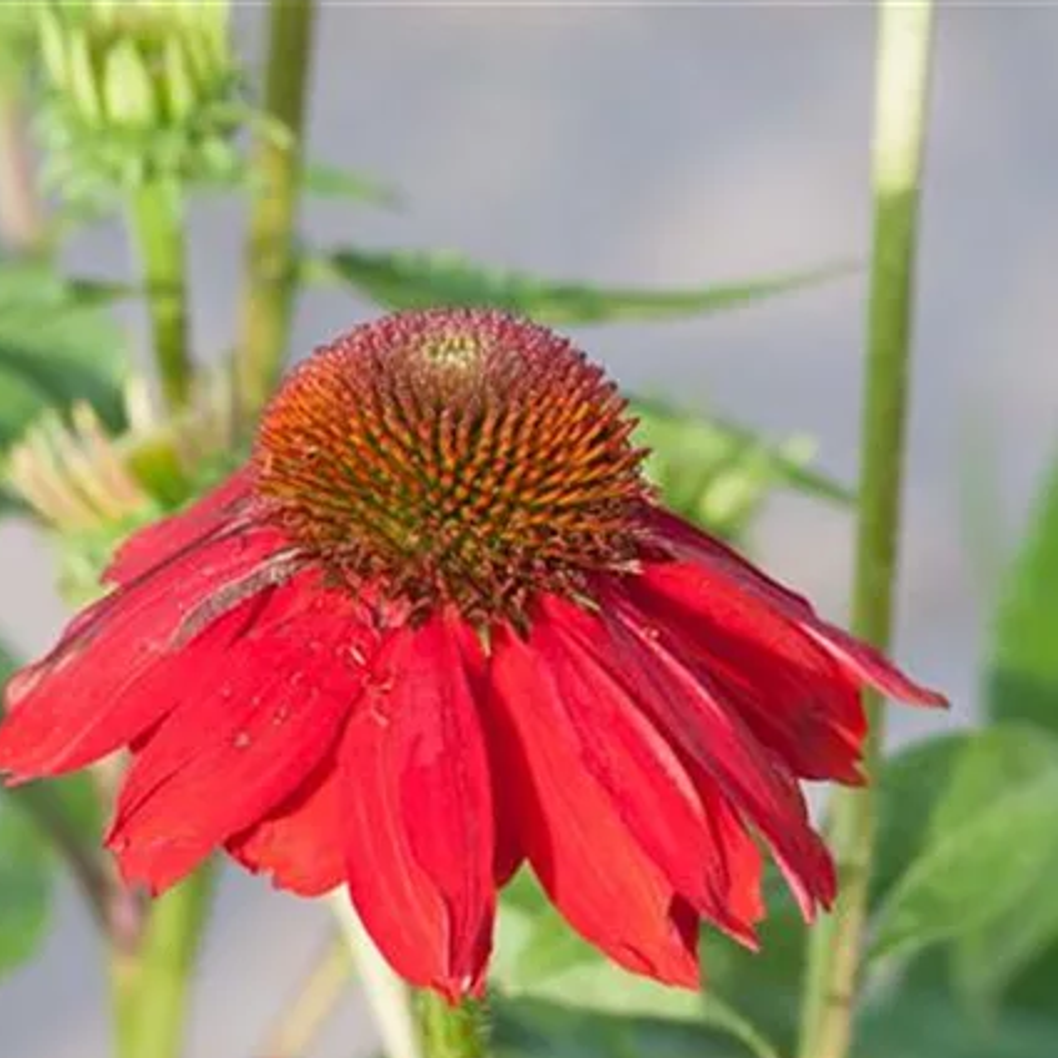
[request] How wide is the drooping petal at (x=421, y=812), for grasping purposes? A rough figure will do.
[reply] 1 cm.
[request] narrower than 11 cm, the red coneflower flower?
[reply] Yes.
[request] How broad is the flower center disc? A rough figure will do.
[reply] 3 cm.
